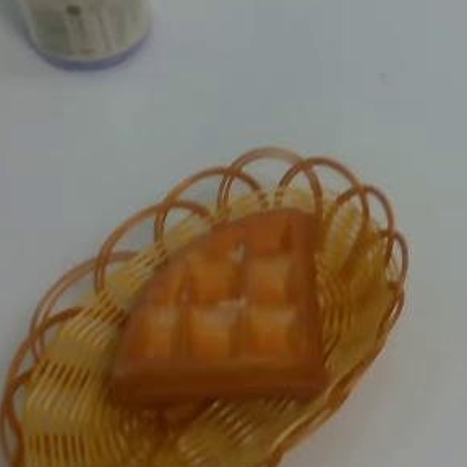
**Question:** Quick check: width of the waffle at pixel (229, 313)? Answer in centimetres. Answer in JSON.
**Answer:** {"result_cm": 7.2}

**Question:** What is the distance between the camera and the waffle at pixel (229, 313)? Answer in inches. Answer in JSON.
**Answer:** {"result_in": 15.0}

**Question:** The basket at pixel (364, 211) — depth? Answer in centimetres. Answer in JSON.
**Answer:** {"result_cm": 42.2}

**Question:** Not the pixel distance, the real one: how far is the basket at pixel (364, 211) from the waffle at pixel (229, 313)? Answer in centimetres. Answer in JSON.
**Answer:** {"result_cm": 7.7}

